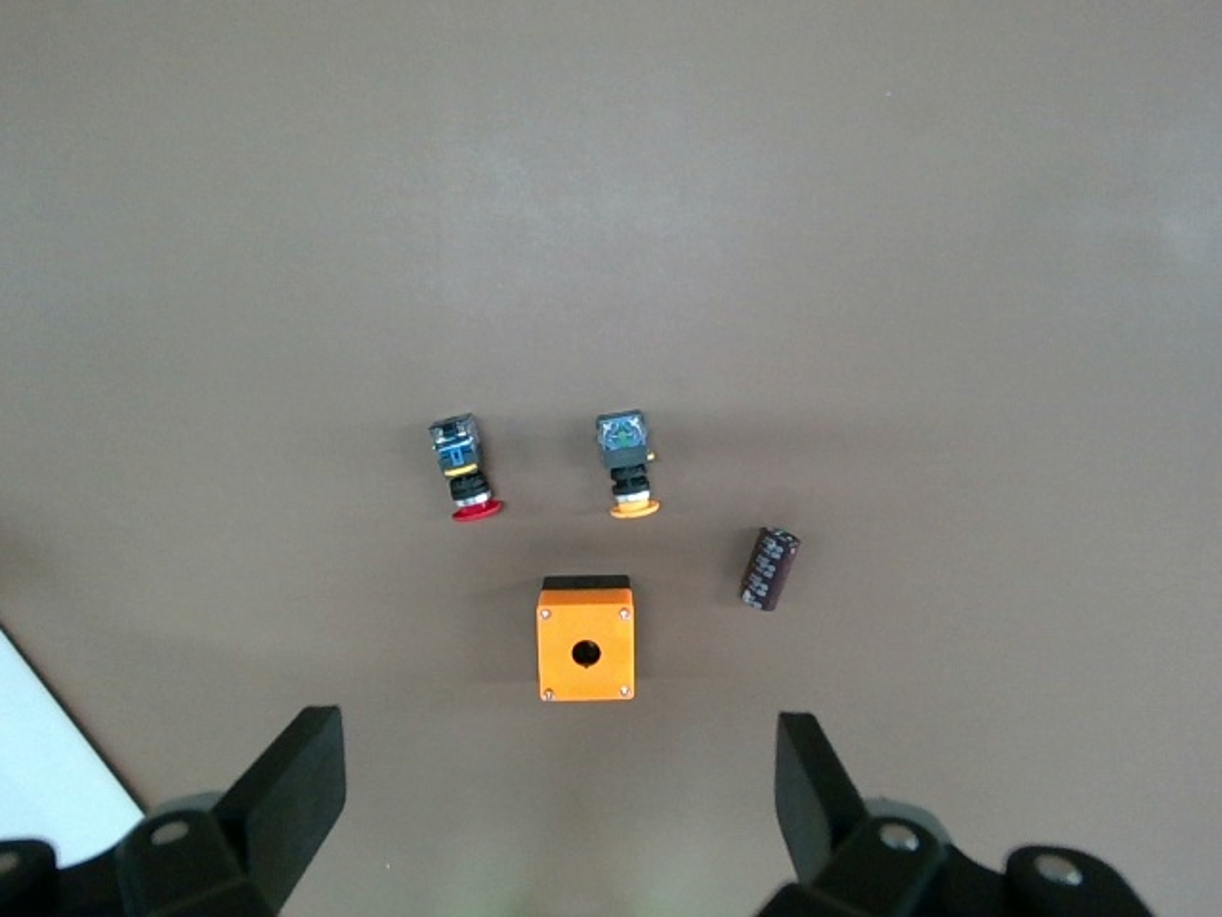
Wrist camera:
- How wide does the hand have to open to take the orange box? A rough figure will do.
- 3 inches
